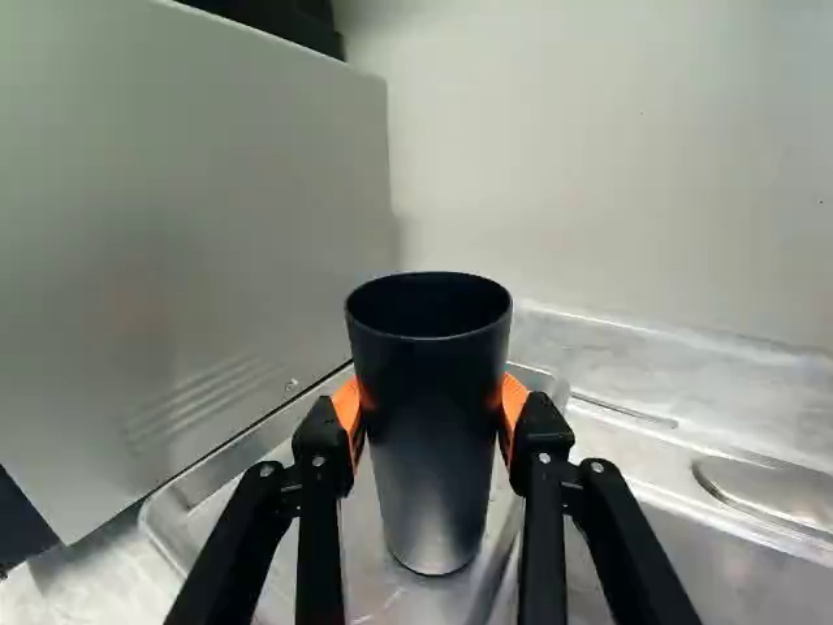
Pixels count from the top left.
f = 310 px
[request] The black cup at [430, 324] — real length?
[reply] 16.9 cm.
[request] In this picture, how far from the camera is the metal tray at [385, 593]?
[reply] 19.0 cm.
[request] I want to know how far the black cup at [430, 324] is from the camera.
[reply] 17.3 cm.
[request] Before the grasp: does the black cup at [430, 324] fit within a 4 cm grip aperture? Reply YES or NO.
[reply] NO.
